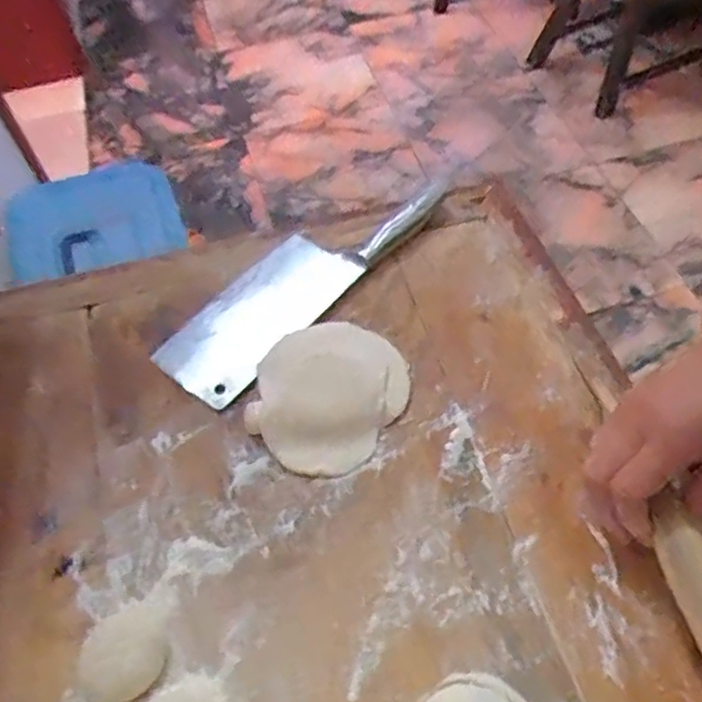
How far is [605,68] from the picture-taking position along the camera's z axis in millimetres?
1589

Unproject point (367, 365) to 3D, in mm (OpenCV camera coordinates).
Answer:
(13, 11, 502)

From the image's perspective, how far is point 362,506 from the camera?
453 millimetres

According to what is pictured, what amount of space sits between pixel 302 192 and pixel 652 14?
100.5 centimetres

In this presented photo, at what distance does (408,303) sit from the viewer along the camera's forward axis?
550mm

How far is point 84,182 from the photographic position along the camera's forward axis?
38.88 inches

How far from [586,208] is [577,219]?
0.128 ft

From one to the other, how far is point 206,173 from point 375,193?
404mm

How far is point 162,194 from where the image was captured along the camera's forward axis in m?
1.170

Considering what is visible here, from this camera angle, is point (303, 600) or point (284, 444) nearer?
point (303, 600)

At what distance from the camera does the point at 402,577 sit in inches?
16.78

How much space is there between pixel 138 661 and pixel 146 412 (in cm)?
18.0

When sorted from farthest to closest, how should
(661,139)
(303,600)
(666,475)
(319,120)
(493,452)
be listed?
(319,120) → (661,139) → (493,452) → (303,600) → (666,475)

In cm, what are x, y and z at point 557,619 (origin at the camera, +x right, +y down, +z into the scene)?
(13.2, 17.1, 40.8)

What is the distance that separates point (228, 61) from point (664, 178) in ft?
3.729

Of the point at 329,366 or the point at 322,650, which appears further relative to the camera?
the point at 329,366

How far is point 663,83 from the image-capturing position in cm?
156.6

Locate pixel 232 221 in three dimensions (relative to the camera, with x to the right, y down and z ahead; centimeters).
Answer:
(-26.2, -28.6, 140.8)

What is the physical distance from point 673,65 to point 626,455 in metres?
1.543

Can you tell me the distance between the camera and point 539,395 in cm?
49.6

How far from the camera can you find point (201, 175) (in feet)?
4.859

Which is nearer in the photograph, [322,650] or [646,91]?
[322,650]

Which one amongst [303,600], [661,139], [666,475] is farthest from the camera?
[661,139]
